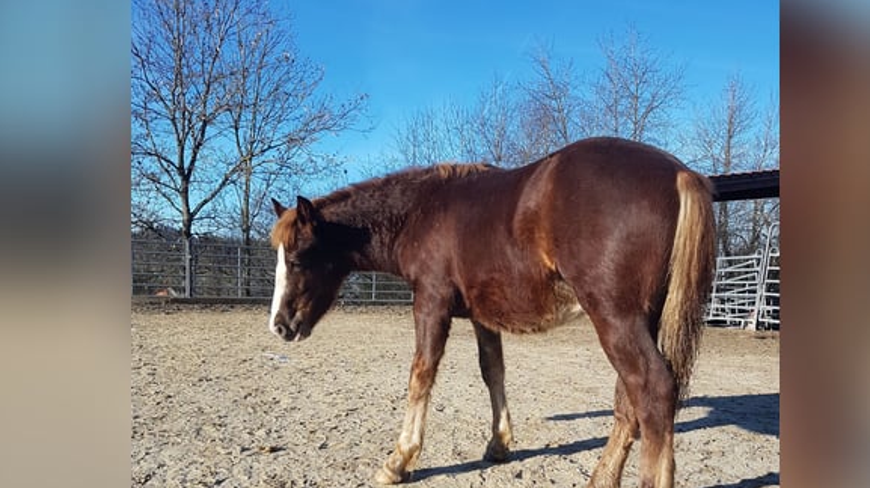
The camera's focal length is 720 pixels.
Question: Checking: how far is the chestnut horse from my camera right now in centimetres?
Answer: 251 cm

